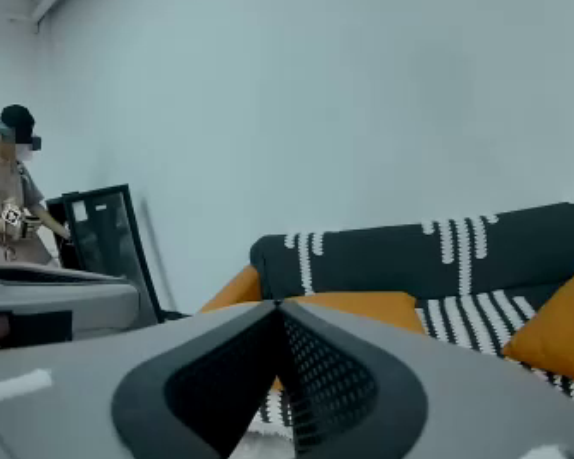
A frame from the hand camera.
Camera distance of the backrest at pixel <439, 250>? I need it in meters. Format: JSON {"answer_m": 0.958}
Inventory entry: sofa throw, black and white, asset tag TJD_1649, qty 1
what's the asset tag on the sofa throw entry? The asset tag is TJD_1649.
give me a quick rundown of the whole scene A gray and black gripper fills the foreground, facing a sofa with orange cushions and black-and-white patterned covers against a plain pale wall. On the left, a person in dark headwear stands near a black-framed panel leaning by the wall.
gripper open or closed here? Looks closed, tips together
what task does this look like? Unclear from this frame
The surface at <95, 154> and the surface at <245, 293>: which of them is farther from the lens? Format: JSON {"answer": "surface at <95, 154>"}
